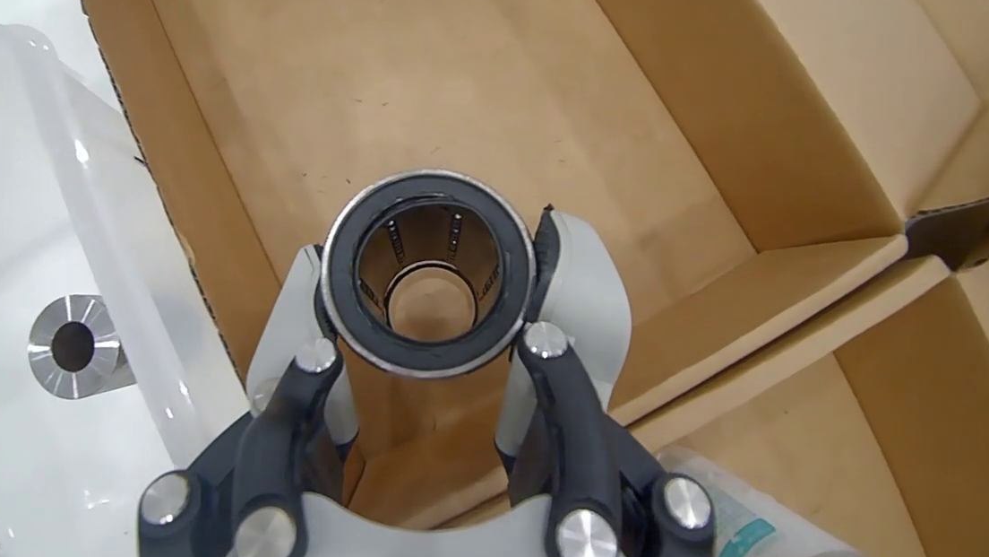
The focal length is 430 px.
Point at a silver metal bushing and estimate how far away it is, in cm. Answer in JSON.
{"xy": [75, 347], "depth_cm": 15.4}
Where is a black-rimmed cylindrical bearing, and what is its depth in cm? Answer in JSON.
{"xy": [429, 366], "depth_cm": 10.0}
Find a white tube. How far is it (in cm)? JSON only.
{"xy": [748, 552], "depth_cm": 10.8}
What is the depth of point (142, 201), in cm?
13.5
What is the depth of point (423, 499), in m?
0.130
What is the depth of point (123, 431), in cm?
19.7
